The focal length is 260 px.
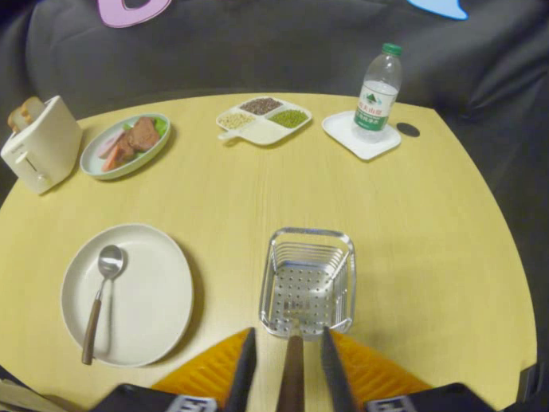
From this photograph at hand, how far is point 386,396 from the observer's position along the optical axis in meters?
0.060

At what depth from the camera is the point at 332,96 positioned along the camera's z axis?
0.612m

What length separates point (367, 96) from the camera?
38.8 cm

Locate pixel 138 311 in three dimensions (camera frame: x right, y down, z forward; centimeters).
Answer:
(-18.2, 14.8, 28.0)

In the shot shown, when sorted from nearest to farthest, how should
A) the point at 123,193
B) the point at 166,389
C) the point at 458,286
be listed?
1. the point at 166,389
2. the point at 458,286
3. the point at 123,193

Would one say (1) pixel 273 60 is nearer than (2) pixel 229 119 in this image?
No

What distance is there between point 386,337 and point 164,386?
28.0 cm

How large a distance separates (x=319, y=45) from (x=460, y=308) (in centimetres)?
71.4

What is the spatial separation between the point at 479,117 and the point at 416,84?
0.754 ft

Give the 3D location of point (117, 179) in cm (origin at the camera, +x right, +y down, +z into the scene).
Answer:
(-30.8, -6.8, 44.6)

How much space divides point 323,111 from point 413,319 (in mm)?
513

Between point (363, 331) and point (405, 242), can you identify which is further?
point (405, 242)

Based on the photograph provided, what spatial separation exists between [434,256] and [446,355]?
166mm

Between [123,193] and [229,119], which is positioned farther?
[229,119]

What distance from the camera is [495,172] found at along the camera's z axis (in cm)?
62.3

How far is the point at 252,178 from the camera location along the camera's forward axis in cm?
42.5

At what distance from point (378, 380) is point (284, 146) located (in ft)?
1.479

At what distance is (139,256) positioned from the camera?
32.8 cm

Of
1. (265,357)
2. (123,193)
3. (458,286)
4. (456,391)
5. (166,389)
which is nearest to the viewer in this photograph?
(456,391)

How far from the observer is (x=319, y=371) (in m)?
0.231

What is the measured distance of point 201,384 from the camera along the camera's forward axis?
0.074m

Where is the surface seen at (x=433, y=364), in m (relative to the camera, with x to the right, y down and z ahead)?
(0.200, 0.226, 0.225)

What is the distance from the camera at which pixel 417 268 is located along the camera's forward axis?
0.310 metres
